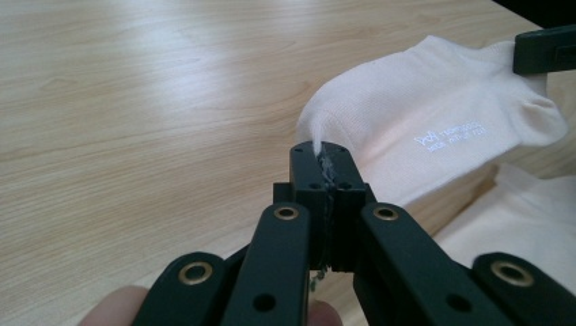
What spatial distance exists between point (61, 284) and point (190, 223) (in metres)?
0.060

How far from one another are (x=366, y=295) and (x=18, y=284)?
0.483 ft

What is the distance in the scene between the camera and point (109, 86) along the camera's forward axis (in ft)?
0.690

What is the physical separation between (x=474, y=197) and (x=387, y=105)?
0.415ft

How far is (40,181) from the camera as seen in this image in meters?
0.157

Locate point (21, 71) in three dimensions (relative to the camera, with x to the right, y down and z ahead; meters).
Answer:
(-0.186, -0.064, 0.204)

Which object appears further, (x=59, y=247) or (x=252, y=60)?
(x=252, y=60)

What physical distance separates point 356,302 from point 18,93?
0.245 meters

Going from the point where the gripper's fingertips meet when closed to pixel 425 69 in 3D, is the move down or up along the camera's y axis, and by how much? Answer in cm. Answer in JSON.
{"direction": "up", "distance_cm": 5.2}

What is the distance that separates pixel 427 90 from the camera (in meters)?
0.149

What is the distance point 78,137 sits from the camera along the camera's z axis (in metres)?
0.178

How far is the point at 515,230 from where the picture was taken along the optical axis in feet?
0.617

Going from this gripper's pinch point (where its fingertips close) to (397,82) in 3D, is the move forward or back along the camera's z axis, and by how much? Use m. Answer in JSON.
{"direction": "forward", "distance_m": 0.026}

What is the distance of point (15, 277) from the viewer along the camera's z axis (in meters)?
0.128

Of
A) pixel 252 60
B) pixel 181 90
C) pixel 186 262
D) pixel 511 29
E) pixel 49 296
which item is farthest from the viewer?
pixel 511 29

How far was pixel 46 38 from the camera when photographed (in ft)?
0.754

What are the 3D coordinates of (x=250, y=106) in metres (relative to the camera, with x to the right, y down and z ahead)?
(-0.028, -0.043, 0.222)

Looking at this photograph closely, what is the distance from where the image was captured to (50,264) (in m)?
0.134

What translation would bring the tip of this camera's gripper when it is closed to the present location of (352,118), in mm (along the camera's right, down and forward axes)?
(15, -19, 1)

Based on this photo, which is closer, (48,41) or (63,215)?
(63,215)

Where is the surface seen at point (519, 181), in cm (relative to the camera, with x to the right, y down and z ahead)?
(16.8, 1.3, 21.2)

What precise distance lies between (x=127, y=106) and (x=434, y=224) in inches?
8.54

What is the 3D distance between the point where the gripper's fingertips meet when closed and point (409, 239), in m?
0.053

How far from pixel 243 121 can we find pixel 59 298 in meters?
0.140

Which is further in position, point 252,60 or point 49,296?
point 252,60

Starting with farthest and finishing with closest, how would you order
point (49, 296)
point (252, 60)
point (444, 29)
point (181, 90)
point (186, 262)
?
point (444, 29), point (252, 60), point (181, 90), point (49, 296), point (186, 262)

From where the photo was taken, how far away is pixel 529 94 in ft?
0.566
